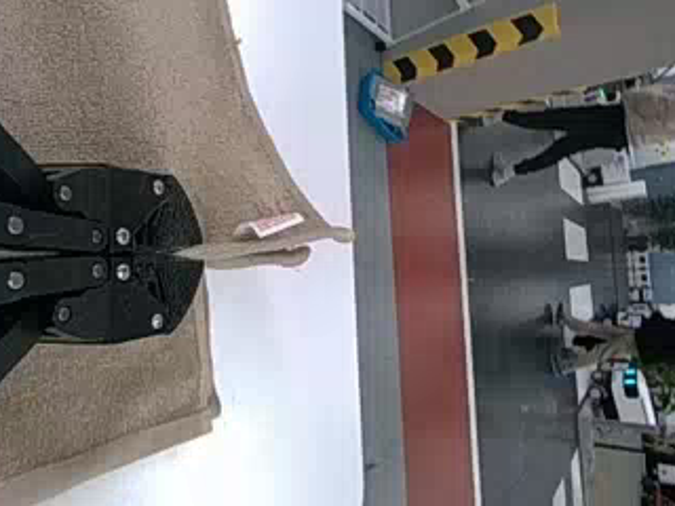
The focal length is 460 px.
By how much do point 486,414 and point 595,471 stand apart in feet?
13.562

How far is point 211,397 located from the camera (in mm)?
315

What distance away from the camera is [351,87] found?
2016 millimetres

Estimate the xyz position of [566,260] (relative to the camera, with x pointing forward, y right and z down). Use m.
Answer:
(5.959, 3.053, 0.098)

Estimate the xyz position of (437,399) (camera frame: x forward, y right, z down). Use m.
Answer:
(2.588, 0.573, 0.836)

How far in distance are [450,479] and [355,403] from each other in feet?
8.436

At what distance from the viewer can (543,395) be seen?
14.399ft

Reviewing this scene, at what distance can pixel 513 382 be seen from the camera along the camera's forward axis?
371.6 cm

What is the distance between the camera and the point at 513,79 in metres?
2.229

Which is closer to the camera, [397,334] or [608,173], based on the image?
[397,334]

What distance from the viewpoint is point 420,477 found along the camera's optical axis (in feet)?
7.775

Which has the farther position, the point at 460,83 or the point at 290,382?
the point at 460,83

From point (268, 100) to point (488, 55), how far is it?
1.895 metres

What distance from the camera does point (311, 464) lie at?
0.396m

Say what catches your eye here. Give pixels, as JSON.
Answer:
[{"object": "small white tag", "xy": [268, 224]}]

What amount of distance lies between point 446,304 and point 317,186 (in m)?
2.451

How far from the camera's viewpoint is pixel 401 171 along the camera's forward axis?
2.393m

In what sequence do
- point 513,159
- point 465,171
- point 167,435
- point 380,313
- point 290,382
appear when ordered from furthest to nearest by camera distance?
point 513,159, point 465,171, point 380,313, point 290,382, point 167,435
